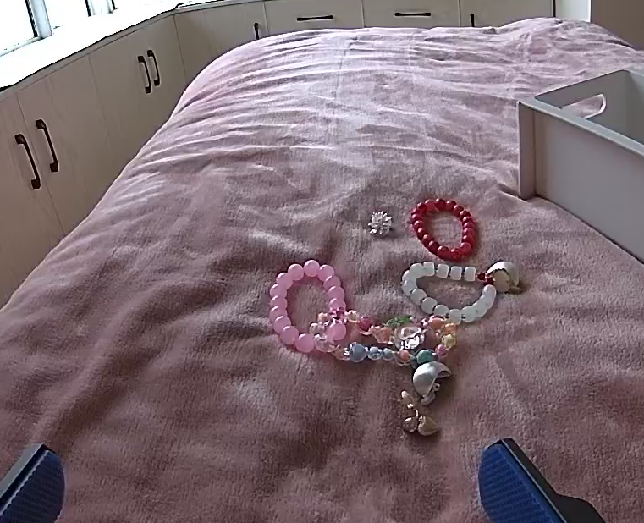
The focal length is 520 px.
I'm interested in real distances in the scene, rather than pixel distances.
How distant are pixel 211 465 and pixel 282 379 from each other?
0.069m

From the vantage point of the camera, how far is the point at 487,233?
0.411 meters

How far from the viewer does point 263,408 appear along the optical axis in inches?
11.13

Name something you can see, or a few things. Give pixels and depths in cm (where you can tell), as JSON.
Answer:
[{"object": "silver charm", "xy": [429, 377], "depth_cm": 28.9}, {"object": "white bead bracelet", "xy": [448, 294]}, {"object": "pink bead bracelet", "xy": [305, 307]}, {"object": "bed", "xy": [178, 244], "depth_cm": 41.2}, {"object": "red bead bracelet", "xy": [444, 228]}, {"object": "multicolor bead strand", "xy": [381, 341]}]

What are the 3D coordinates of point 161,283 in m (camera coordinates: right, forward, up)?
(-0.117, 0.368, -0.015)

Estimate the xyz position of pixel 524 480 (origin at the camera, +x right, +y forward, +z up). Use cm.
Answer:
(4.2, 9.2, -4.3)

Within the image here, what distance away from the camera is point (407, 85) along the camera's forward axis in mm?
690

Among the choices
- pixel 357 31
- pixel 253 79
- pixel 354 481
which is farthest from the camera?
pixel 357 31

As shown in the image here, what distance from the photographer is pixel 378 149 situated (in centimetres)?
53.4

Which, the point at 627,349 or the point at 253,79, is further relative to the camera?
the point at 253,79

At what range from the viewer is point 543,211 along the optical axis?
1.397ft

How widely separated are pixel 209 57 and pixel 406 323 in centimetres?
180.8

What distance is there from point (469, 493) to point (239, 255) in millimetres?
244

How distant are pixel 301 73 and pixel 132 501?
696 millimetres

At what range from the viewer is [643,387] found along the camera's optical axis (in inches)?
10.33

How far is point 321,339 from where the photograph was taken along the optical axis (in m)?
0.320

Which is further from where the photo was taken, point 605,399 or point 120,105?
point 120,105

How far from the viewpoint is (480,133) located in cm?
55.7
